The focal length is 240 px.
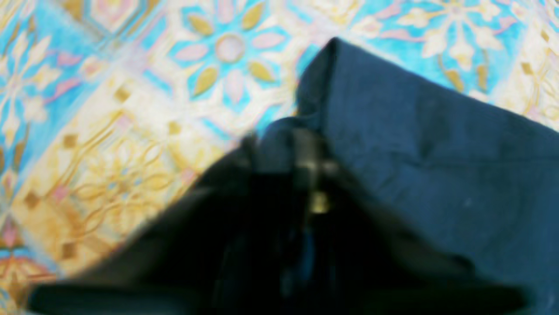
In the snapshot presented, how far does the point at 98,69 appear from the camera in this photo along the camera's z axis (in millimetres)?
126

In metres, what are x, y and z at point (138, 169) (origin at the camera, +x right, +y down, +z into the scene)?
(-0.072, 0.005, 0.117)

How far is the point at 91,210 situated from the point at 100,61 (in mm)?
79

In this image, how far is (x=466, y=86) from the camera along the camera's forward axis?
0.121 meters

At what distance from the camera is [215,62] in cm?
12.4

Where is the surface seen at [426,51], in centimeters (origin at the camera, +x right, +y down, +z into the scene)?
(7.5, -5.7, 12.4)

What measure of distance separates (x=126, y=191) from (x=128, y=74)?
6.1 centimetres

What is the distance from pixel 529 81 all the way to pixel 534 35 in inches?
1.07

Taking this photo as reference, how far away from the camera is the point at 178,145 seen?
11.8cm

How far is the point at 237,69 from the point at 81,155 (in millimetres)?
91

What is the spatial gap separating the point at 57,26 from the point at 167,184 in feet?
0.368

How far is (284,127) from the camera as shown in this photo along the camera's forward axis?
0.114m

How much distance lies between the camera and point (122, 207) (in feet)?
0.375

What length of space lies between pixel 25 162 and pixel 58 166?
0.75 inches

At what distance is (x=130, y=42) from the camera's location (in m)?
0.128

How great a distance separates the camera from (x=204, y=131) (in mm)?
119

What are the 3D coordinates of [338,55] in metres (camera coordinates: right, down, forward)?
(0.028, -0.053, 0.121)

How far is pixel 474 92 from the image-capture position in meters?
0.120
